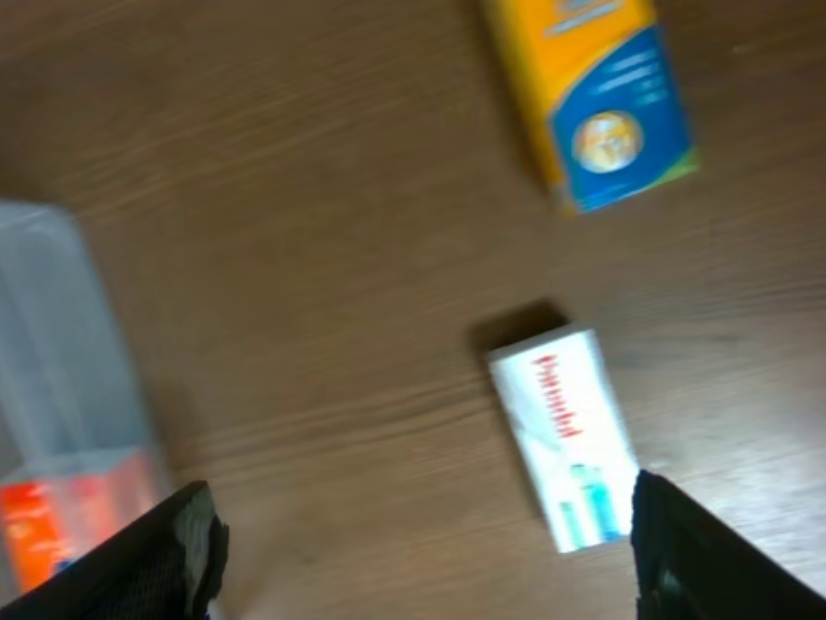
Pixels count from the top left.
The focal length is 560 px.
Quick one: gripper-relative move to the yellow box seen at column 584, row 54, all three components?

3.2 inches to the right, then 2.8 inches up, then 8.1 inches forward

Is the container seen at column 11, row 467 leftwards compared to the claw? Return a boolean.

true

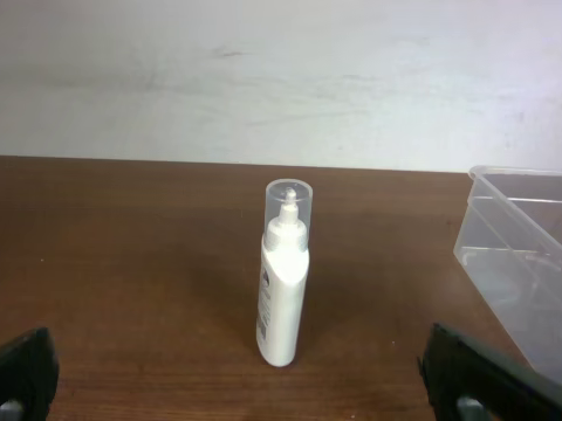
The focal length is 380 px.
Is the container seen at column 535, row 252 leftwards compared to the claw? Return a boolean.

false

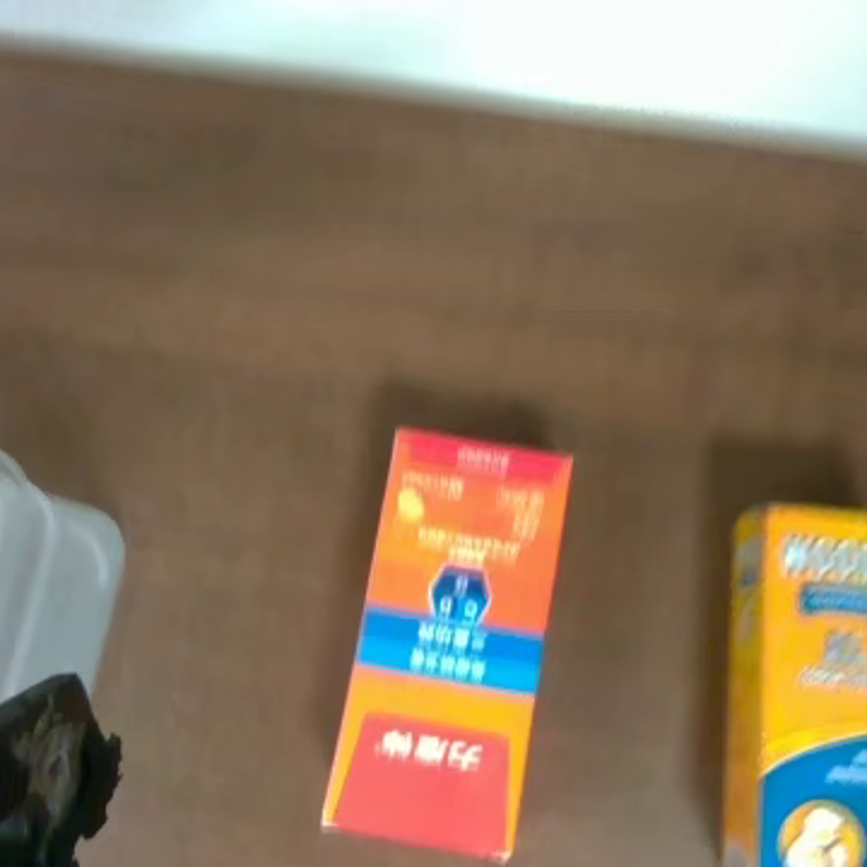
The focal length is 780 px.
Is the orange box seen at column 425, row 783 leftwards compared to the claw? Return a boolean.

true

